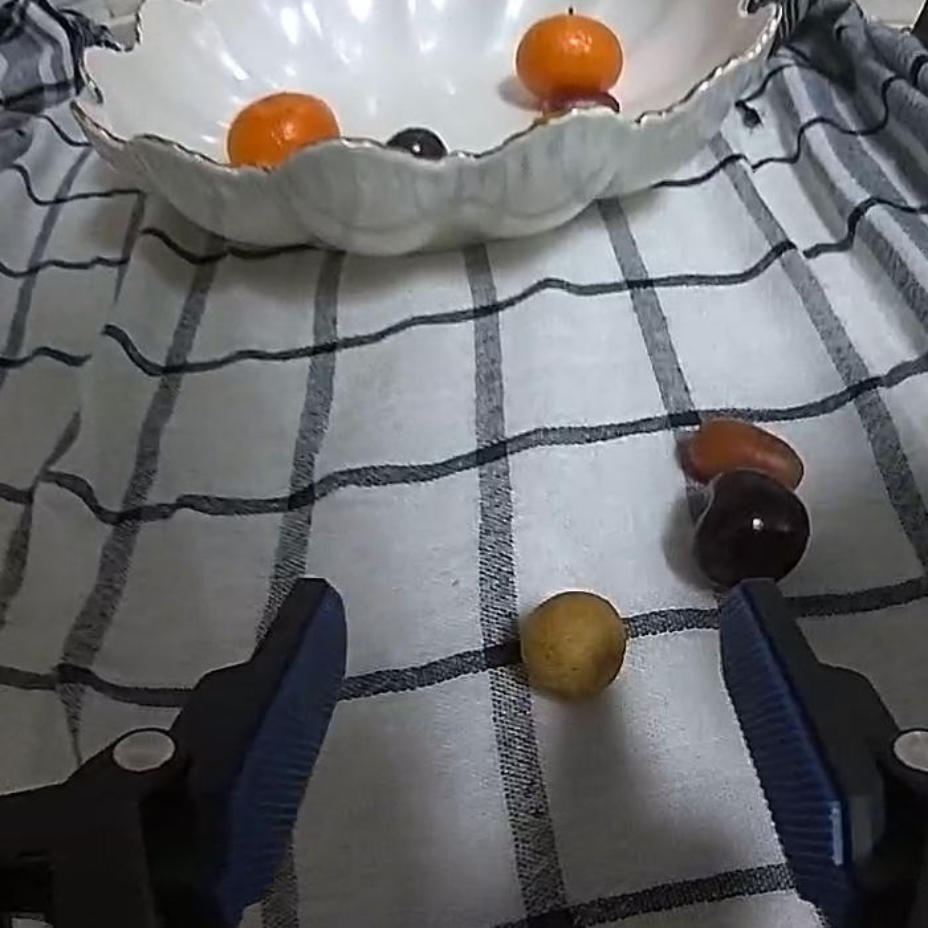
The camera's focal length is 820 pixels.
The small yellow fruit at pixel (573, 640) has a width of 2.2 centimeters.
Ranking the white scalloped bowl and the small yellow fruit at pixel (573, 640) by depth, the farther comes out as the white scalloped bowl.
The dark plum appears at a camera distance of 17.5 centimeters.
In camera coordinates, the reddish oval fruit at pixel (741, 454) has a depth of 20.1 centimeters.
